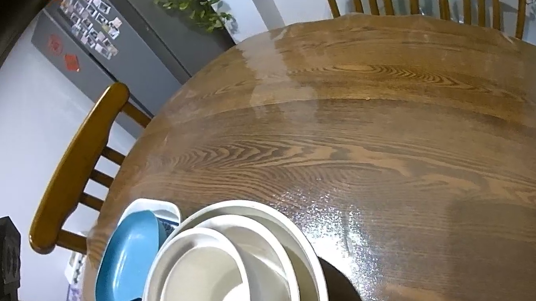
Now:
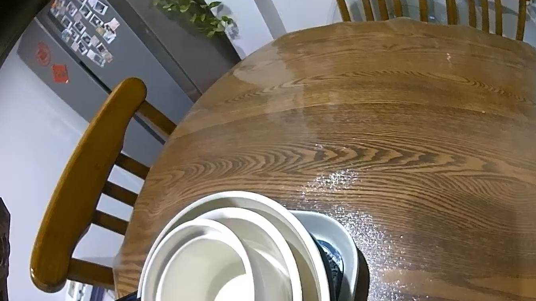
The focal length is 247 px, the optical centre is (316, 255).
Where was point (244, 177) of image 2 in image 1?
[163, 174]
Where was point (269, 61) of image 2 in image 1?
[221, 67]
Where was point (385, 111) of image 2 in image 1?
[267, 112]
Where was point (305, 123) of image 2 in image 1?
[210, 128]
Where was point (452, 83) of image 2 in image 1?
[351, 73]
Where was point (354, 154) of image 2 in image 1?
[226, 154]
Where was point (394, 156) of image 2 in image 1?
[252, 153]
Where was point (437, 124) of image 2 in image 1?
[305, 118]
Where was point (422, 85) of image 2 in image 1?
[317, 81]
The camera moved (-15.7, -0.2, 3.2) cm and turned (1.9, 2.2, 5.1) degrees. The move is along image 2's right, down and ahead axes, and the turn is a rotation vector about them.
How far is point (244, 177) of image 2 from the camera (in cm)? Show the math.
In image 1: (163, 174)
Lens distortion: too large to triangulate
Estimated depth ≈ 24.6 cm
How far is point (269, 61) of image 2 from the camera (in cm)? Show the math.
In image 1: (221, 67)
Lens distortion: too large to triangulate
Estimated depth ≈ 33.6 cm
